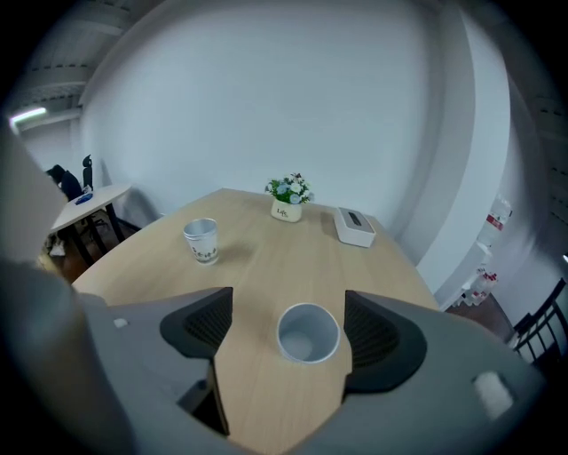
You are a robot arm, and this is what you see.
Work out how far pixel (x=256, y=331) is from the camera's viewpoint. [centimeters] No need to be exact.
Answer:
The camera is 20 cm from pixel (x=256, y=331).
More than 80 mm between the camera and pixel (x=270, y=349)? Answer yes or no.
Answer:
yes
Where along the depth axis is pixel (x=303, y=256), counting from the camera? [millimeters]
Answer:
Around 381 mm.
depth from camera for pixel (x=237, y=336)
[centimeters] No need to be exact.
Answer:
I'd estimate 18 cm.
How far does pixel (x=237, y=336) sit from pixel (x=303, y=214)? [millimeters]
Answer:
I get 525 mm.
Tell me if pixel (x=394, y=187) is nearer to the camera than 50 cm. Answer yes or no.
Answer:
no
